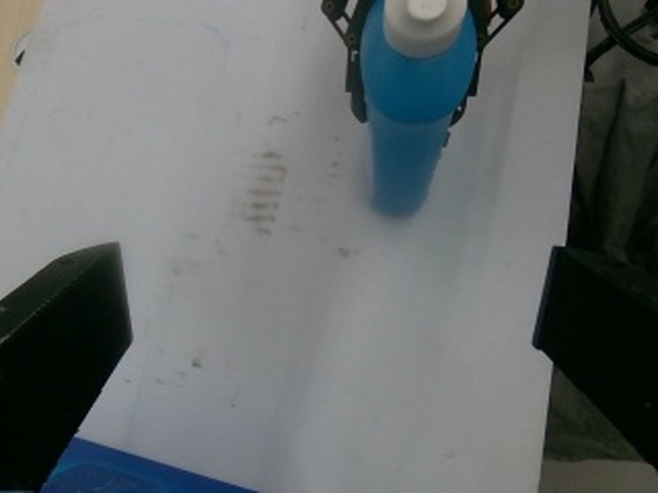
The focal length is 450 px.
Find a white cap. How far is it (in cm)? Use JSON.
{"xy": [418, 33], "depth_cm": 17.4}
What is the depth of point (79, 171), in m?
0.400
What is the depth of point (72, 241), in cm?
38.5
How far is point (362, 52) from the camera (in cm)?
20.9
